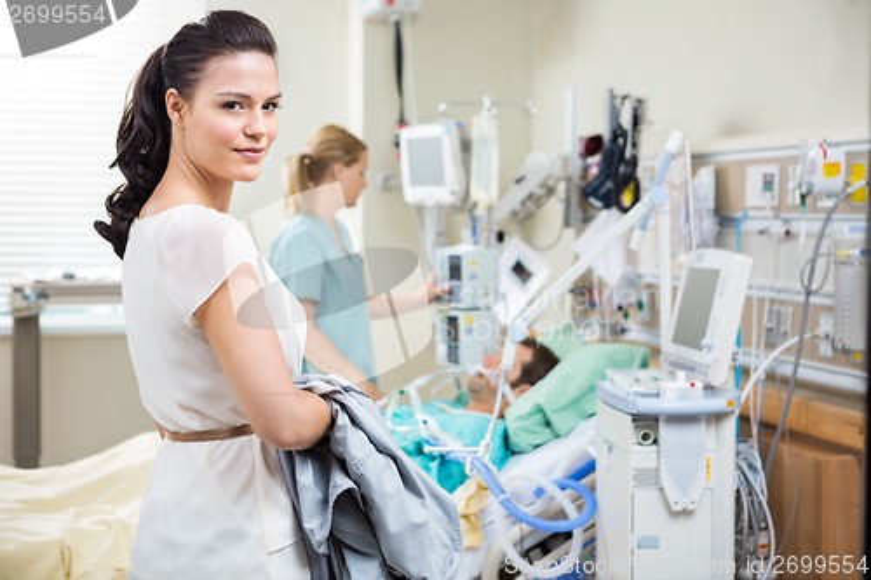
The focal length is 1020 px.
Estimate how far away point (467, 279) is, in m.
2.979
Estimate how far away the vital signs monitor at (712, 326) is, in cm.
238.2
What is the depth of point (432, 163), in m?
3.840
